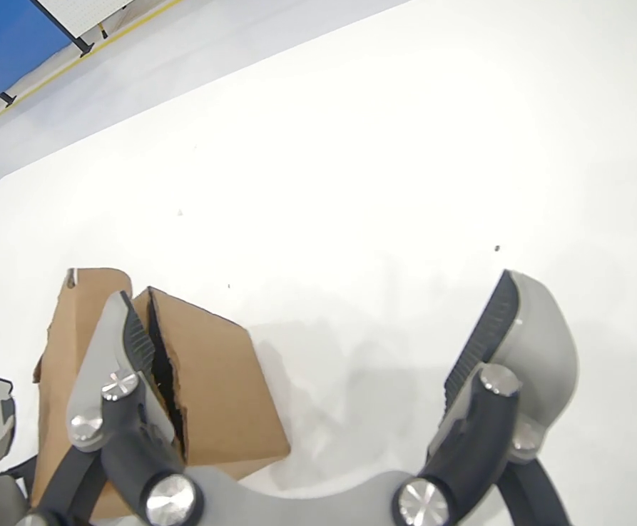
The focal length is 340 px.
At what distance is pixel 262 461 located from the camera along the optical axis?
158 mm

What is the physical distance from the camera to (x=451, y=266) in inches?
7.65

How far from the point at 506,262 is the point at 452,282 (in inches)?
1.10

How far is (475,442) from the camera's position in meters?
0.070

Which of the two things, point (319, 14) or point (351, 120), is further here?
point (319, 14)

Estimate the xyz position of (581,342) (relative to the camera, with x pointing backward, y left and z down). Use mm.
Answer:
(-157, -118, 35)

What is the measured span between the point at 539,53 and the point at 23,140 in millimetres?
3937

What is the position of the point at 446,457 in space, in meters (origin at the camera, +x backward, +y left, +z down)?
(-0.069, -0.027, 0.039)

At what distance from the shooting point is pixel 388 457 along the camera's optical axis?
16.3 cm

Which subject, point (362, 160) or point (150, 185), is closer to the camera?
point (362, 160)

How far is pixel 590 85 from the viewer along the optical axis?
212mm

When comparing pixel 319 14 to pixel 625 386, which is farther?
pixel 319 14

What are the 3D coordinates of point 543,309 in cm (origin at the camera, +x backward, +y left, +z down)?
(-8.7, -5.6, 1.2)

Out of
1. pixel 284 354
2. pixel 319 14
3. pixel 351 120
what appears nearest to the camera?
pixel 284 354

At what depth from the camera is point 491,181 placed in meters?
0.208

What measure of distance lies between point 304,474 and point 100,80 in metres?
3.438

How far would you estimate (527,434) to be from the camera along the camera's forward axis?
8.1cm

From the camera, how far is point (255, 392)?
0.175 meters

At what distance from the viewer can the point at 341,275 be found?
0.713 feet

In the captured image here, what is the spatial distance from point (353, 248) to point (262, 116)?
180 mm

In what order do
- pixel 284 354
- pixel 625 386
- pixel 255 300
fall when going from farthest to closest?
1. pixel 255 300
2. pixel 284 354
3. pixel 625 386

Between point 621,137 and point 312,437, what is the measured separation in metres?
0.231

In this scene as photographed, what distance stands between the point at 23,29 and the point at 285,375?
465.6 centimetres
